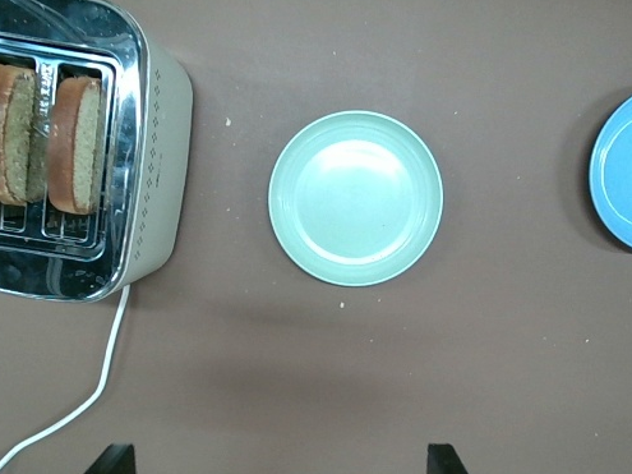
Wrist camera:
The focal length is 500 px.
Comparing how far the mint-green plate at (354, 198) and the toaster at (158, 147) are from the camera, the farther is the mint-green plate.
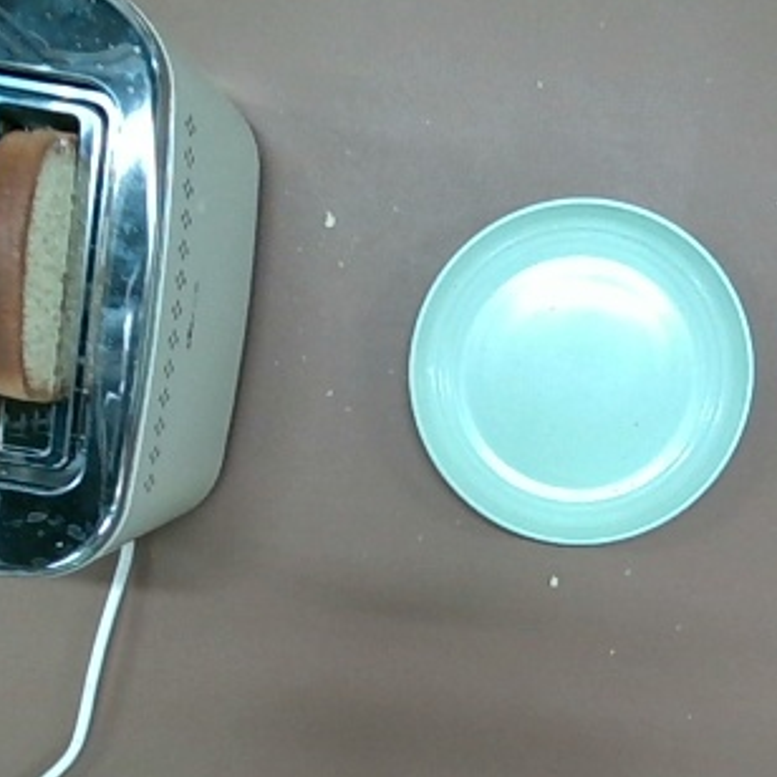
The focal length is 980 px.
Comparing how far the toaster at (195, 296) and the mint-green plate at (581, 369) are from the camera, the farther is the mint-green plate.
